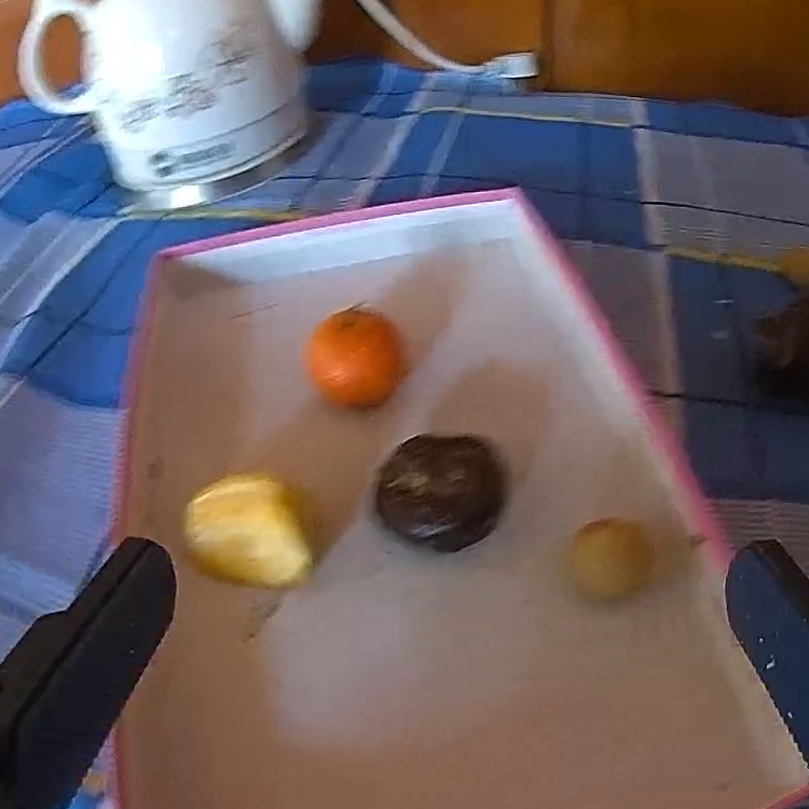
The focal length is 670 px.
Operator: Which is more compact in actual size, the small yellow round fruit at pixel (613, 551) or the orange fruit at pixel (355, 361)?
A) the small yellow round fruit
B) the orange fruit
Robot: A) the small yellow round fruit
Operator: Moving the orange fruit at pixel (355, 361) toward the small yellow round fruit at pixel (613, 551): is that a move to the left or to the right in this view?
A) left
B) right
Robot: B) right
Operator: Okay, so there's the pink-rimmed tray at pixel (402, 746). Is the orange fruit at pixel (355, 361) farther from the camera than that, or closer?
A) closer
B) farther
Robot: B) farther
